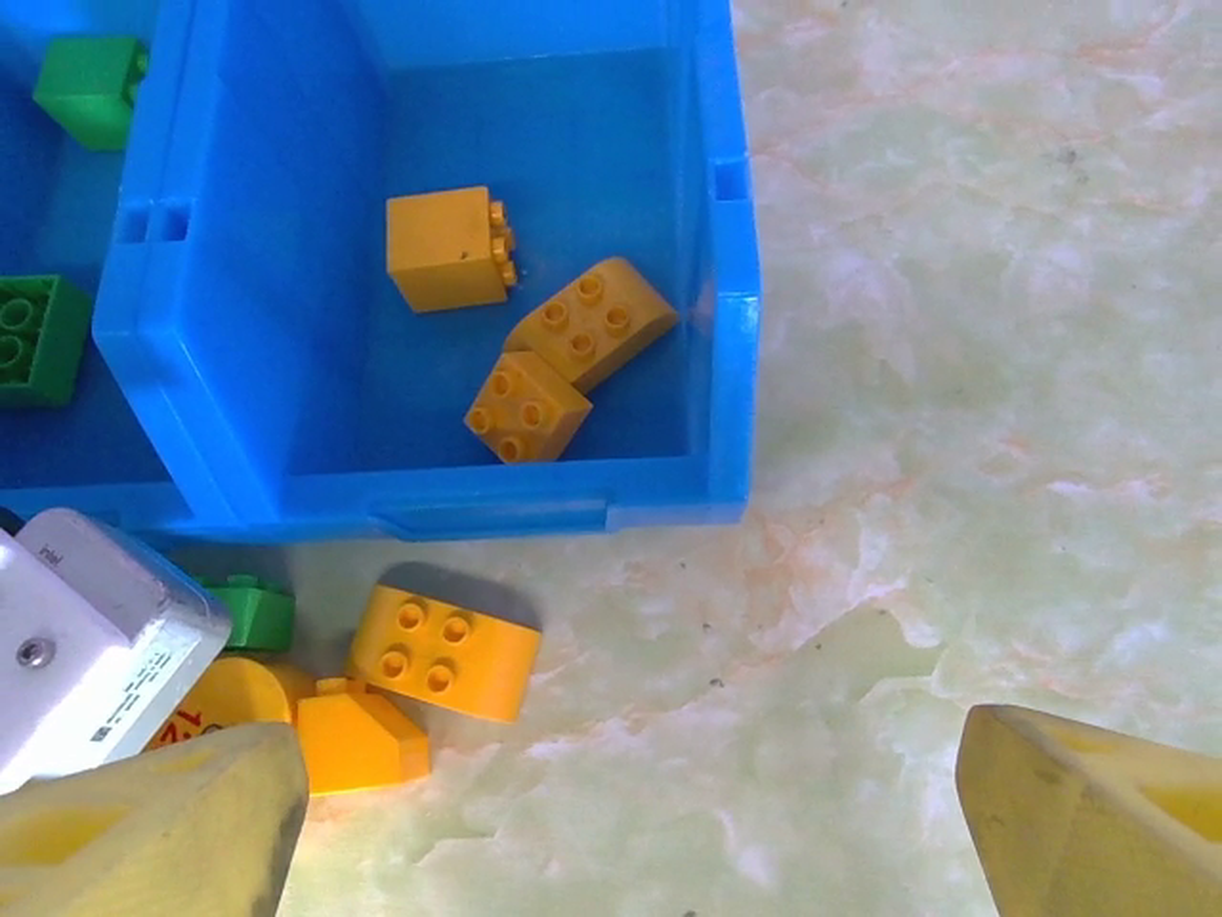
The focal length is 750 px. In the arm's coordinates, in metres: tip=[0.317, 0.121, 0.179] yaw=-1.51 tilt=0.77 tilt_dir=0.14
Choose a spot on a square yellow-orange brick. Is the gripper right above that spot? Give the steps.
Square yellow-orange brick: at (447, 237)
Going straight down, the gripper lands at: (669, 732)
Gap right in the image: about -0.073 m
Gap up in the image: about 0.172 m
Image right, in the arm's axes = (cos(yaw), sin(yaw)) = (cos(-1.51), sin(-1.51)) = (0.061, -0.998)
Image up, in the arm's axes = (-sin(yaw), cos(yaw)) = (0.998, 0.061)
Move = gap right * image right + gap up * image up = -0.073 * (0.061, -0.998) + 0.172 * (0.998, 0.061) = (0.167, 0.083) m
New position = tip + move = (0.317, 0.121) + (0.167, 0.083) = (0.484, 0.204) m
Distance to move = sqrt(0.167^2 + 0.083^2) = 0.186 m
Lined up (within 0.02 m)? 0.186 >= 0.02, so no
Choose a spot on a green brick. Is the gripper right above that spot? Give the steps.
Green brick: at (44, 310)
Going straight down, the gripper lands at: (669, 732)
Gap right in the image: about -0.239 m
Gap up in the image: about 0.160 m
Image right, in the arm's axes = (cos(yaw), sin(yaw)) = (cos(-1.51), sin(-1.51)) = (0.061, -0.998)
Image up, in the arm's axes = (-sin(yaw), cos(yaw)) = (0.998, 0.061)
Move = gap right * image right + gap up * image up = -0.239 * (0.061, -0.998) + 0.160 * (0.998, 0.061) = (0.145, 0.248) m
New position = tip + move = (0.317, 0.121) + (0.145, 0.248) = (0.462, 0.369) m
Distance to move = sqrt(0.145^2 + 0.248^2) = 0.287 m
Lined up (within 0.02 m)? 0.287 >= 0.02, so no
